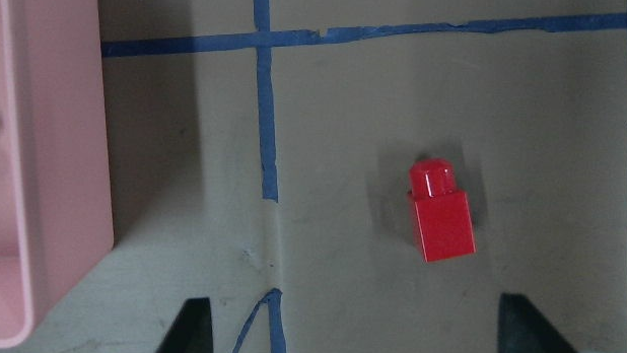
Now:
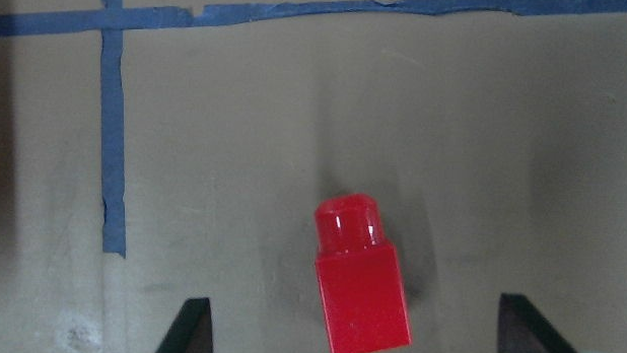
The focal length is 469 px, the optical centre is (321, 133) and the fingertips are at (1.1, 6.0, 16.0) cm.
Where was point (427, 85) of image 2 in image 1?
[484, 83]
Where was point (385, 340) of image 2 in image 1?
[458, 250]
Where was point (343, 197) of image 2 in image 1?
[429, 161]
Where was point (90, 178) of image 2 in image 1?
[252, 149]
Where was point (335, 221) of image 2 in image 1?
[425, 177]
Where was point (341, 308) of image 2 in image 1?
[431, 231]
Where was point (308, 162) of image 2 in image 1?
[401, 136]
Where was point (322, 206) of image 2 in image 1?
[414, 167]
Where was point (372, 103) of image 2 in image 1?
[446, 96]
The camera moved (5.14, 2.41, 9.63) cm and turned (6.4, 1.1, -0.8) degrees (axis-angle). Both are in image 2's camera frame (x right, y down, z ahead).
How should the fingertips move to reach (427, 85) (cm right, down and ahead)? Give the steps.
Same point in image 1: (484, 83)
Lens distortion: small
With the camera's turn undone = (484, 83) rotated by (-6.4, -1.1, 0.8) degrees = (473, 138)
Shift in y = 138 - 85 = 53 px
Pixels from centre = 138 - 133 = 5 px
Depth = (focal length × move down - pixels from centre × move ahead) / shift = (469 × 2.41 - 5 × 9.63) / 53 = (1130.29 - 48.15) / 53 = 1082.14 / 53 = 20.4 cm
Right of the camera = (x - centre x) × depth / focal length = (427 - 321) × 20.4 / 469 = 4.6 cm
Down from the camera = (y - centre y) × depth / focal length = (85 - 133) × 20.4 / 469 = -2.1 cm
From the fingertips = (right, down, depth) - fingertips = (4.6, -2.1, 20.4) - (1.1, 6.0, 16.0) = (3.5, -8.1, 4.4) cm
Between the fingers? no
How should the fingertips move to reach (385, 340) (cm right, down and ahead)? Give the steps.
Same point in image 1: (458, 250)
Lens distortion: small
With the camera's turn undone = (458, 250) rotated by (-6.4, -1.1, 0.8) degrees = (451, 309)
Shift in x = 451 - 385 = 66 px
Pixels from centre = 451 - 321 = 130 px
Depth = (focal length × move right - pixels from centre × move ahead) / shift = (469 × 5.14 - 130 × 9.63) / 66 = (2410.66 - 1251.9) / 66 = 1158.76 / 66 = 17.6 cm
Right of the camera = (x - centre x) × depth / focal length = (385 - 321) × 17.6 / 469 = 2.4 cm
Down from the camera = (y - centre y) × depth / focal length = (340 - 133) × 17.6 / 469 = 7.8 cm
From the fingertips = (right, down, depth) - fingertips = (2.4, 7.8, 17.6) - (1.1, 6.0, 16.0) = (1.3, 1.8, 1.6) cm
Between the fingers? no
